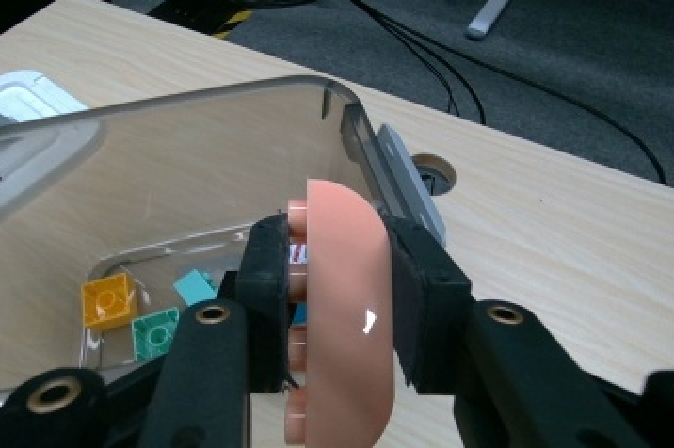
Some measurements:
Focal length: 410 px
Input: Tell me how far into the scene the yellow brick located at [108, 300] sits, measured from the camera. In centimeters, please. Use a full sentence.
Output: The camera sees the yellow brick located at [108, 300] at a depth of 29.3 cm.
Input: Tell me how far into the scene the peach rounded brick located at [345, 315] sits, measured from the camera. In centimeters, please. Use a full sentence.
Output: The camera sees the peach rounded brick located at [345, 315] at a depth of 8.6 cm.
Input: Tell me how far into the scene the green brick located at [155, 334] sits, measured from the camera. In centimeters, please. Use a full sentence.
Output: The camera sees the green brick located at [155, 334] at a depth of 27.7 cm.
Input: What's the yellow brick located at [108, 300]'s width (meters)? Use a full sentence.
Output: To grasp the yellow brick located at [108, 300], the gripper must open about 0.037 m.
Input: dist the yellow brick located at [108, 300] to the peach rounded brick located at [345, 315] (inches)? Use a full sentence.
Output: The peach rounded brick located at [345, 315] lies at a distance from the yellow brick located at [108, 300] of about 10.1 in.
